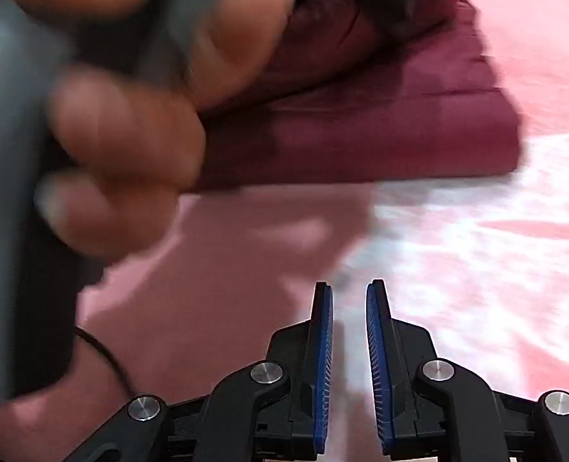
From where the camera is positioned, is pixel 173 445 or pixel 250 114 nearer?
pixel 173 445

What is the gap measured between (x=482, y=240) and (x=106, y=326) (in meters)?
0.173

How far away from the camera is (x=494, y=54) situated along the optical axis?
28.5 cm

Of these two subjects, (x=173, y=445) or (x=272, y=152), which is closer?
(x=173, y=445)

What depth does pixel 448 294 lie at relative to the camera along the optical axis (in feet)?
0.470

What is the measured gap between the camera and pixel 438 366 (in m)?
0.074

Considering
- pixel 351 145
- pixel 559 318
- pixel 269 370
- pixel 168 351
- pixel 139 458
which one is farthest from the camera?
pixel 351 145

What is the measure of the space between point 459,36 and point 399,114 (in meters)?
0.057

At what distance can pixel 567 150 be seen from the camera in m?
0.185

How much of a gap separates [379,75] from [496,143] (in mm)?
64

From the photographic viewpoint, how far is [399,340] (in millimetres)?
88

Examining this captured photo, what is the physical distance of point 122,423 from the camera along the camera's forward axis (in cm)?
6.7

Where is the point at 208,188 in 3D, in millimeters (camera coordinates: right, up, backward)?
(-42, 22, -212)

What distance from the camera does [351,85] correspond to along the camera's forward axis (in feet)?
0.587

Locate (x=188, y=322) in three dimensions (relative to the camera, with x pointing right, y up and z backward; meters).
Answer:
(-0.041, -0.039, -0.163)

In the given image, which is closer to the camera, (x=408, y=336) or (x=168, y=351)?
(x=408, y=336)

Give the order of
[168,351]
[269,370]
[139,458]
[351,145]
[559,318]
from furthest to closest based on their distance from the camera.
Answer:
[351,145] > [168,351] > [559,318] > [269,370] > [139,458]

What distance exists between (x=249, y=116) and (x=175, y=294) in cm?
9.3

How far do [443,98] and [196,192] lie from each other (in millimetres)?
136

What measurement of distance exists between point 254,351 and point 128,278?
0.078 metres

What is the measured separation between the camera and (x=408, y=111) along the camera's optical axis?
16.5 cm

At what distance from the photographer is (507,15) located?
1.100 feet

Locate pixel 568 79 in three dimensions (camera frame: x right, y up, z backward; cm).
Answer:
(22.5, 12.1, -24.1)
